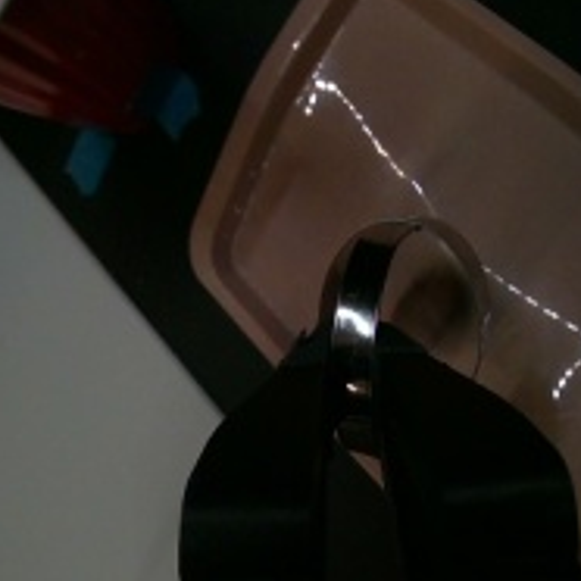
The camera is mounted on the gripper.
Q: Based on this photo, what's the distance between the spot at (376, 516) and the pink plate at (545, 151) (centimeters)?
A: 14.5 centimeters
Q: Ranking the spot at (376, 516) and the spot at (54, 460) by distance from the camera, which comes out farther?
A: the spot at (54, 460)
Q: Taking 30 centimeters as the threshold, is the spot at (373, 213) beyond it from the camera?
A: no
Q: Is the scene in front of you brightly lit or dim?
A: It is dim, with only a few bright reflections.
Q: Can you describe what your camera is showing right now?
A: My dark gripper is at the bottom of a dimly lit view, with a shiny metal ring-like object at its fingers. Beyond it is a pinkish tray with rounded corners, lying on a dark surface beside a pale area, and rows of small lights shine across the tray. A dark red object and two pieces of blue tape are in the upper left.
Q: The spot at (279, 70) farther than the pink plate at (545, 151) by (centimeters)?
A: 3.5 centimeters
